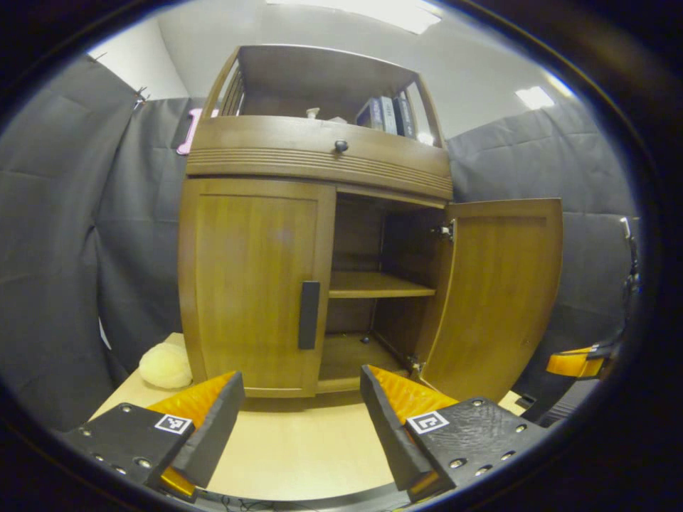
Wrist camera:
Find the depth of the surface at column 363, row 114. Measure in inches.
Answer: 25.1 inches
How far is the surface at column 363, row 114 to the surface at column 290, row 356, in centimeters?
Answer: 83.4 centimeters
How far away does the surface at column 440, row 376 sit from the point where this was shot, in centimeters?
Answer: 44.1 centimeters
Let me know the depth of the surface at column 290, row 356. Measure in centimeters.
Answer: 42.3 centimeters
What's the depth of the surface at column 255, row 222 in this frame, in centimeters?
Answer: 37.2 centimeters
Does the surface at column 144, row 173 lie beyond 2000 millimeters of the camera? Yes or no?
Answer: No
